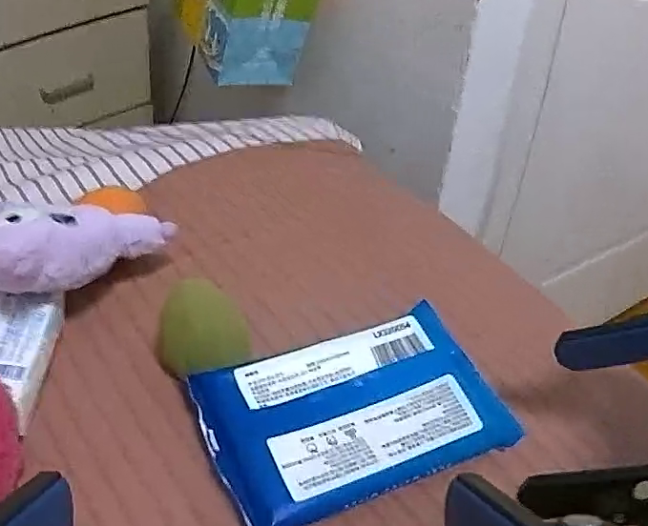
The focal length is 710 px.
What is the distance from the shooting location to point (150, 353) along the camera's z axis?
33.7 centimetres

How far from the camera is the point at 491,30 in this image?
2.364 ft

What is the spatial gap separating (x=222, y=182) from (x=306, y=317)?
13.8 cm

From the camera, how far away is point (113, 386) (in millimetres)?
317

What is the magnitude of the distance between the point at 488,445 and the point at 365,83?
24.85 inches

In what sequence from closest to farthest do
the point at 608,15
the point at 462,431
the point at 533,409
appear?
1. the point at 462,431
2. the point at 533,409
3. the point at 608,15

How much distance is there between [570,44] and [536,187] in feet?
0.700

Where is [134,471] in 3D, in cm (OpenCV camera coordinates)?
(-7.9, 8.7, 28.1)

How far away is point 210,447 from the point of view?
281 millimetres

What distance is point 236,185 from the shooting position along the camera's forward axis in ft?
1.523

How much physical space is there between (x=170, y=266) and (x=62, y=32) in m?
0.861

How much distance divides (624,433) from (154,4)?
1112 mm

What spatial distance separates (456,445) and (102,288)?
0.201 metres

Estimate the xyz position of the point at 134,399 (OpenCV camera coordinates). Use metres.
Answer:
(-0.086, 0.062, 0.313)

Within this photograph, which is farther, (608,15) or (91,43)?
(91,43)

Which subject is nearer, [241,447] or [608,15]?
[241,447]

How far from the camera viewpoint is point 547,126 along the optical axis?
34.67 inches

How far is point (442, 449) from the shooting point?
0.292 meters

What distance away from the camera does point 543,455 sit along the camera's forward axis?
1.030ft

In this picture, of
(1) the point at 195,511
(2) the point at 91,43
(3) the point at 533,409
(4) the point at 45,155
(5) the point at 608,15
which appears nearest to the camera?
(1) the point at 195,511

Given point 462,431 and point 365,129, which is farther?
point 365,129

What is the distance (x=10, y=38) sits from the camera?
1.009 meters

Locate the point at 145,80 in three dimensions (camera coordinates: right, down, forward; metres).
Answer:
(-0.323, -0.342, 1.261)
